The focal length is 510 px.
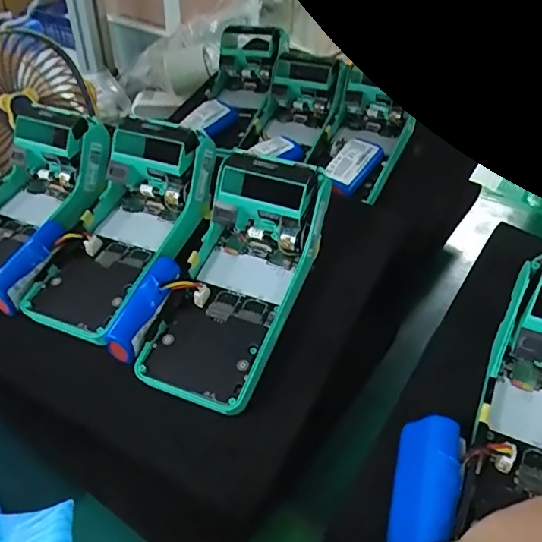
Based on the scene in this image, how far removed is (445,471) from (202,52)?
62.9cm

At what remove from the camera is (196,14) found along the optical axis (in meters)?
0.79

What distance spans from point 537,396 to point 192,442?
0.20m

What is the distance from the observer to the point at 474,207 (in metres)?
0.59

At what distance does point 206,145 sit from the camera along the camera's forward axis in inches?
15.20

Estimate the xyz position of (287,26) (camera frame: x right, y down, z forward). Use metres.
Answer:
(0.081, -1.213, 2.547)

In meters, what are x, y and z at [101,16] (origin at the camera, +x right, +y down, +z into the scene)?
(-0.262, -0.393, 0.793)

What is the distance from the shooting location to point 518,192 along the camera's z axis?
63.5 cm

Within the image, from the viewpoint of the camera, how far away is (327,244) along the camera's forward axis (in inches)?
15.46

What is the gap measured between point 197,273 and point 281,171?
9.2 centimetres

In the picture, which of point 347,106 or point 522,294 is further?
point 347,106

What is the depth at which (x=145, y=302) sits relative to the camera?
33.0 centimetres

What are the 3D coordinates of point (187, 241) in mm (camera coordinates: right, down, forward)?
(-65, -22, 396)

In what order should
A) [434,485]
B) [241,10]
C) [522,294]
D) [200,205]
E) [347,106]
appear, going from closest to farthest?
1. [434,485]
2. [522,294]
3. [200,205]
4. [347,106]
5. [241,10]

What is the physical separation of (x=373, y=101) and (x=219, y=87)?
0.619ft

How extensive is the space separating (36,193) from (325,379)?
29.5cm

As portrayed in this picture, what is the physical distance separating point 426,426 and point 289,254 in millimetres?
153

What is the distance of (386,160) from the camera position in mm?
494

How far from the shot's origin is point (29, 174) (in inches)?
17.08

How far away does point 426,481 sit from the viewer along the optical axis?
9.58 inches

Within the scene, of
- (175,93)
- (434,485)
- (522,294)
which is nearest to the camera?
(434,485)

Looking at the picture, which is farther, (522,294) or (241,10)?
(241,10)

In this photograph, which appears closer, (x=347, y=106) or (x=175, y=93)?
(x=347, y=106)
